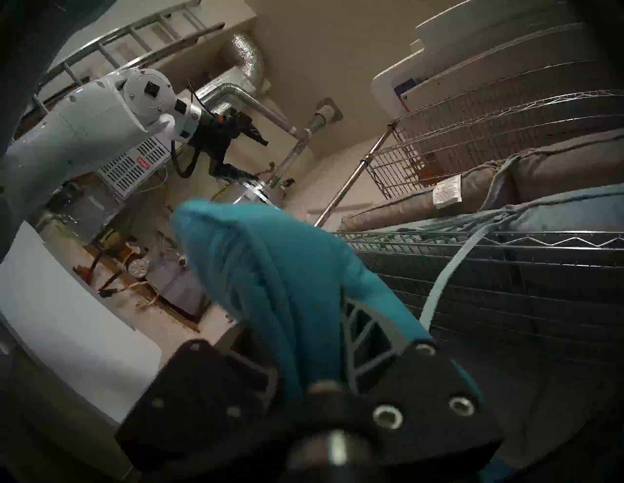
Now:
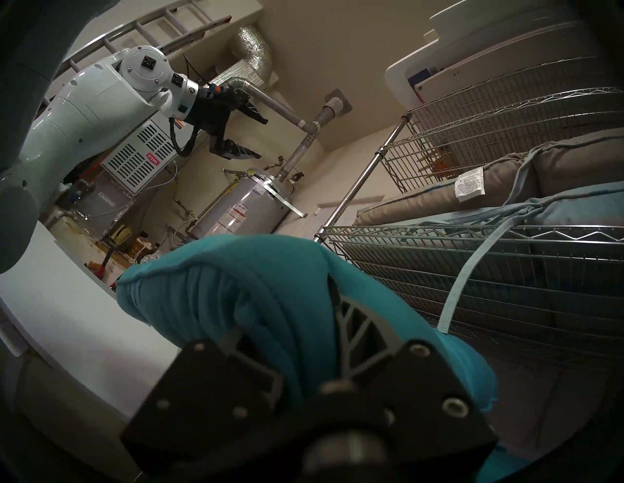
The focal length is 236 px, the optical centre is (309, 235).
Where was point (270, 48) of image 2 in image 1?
[262, 55]
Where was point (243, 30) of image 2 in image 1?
[236, 37]
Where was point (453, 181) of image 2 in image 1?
[431, 189]
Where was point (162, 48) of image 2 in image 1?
[155, 54]
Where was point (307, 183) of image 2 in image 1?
[297, 190]
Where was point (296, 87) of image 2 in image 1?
[288, 94]
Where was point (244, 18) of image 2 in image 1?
[238, 25]
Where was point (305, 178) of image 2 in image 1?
[296, 184]
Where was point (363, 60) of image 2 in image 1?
[353, 69]
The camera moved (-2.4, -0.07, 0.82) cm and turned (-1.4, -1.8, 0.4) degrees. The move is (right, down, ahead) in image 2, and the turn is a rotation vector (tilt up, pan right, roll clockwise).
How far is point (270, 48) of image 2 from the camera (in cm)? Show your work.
Match in image 1: (262, 55)
Lens distortion: too large to triangulate
Depth by eye ≈ 244.6 cm
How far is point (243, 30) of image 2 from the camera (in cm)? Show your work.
Match in image 1: (236, 37)
Lens distortion: too large to triangulate
Depth by eye ≈ 214.2 cm
